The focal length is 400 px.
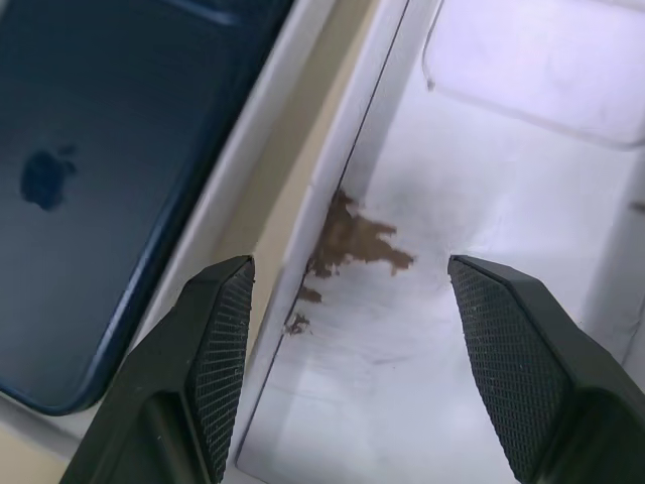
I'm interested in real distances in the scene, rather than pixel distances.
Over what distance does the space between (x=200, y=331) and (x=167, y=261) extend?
44 millimetres

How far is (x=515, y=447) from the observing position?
0.071 meters

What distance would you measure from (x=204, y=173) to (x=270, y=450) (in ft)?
0.284

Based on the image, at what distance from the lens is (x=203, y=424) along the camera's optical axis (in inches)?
2.45

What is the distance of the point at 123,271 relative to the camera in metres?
0.101

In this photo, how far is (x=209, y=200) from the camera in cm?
10.9

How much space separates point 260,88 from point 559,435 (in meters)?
0.105

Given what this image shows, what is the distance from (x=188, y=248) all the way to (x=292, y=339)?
4.4 centimetres

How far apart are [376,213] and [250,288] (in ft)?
0.172

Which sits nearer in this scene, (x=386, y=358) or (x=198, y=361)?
(x=198, y=361)

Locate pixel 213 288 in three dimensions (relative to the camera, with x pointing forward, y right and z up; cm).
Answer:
(7.6, -2.0, -0.9)

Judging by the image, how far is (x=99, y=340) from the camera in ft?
0.324

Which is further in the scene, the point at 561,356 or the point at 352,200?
the point at 352,200

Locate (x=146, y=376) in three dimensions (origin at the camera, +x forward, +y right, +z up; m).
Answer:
(0.059, -0.026, -0.020)

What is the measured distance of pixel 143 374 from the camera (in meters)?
0.060

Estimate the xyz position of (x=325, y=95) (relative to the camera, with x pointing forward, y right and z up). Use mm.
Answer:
(126, 2, 47)

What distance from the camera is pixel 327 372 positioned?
0.125 m

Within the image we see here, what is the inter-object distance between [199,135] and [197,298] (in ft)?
0.168

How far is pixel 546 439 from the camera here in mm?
62

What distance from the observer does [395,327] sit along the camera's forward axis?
124 mm

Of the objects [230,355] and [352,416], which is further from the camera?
[352,416]
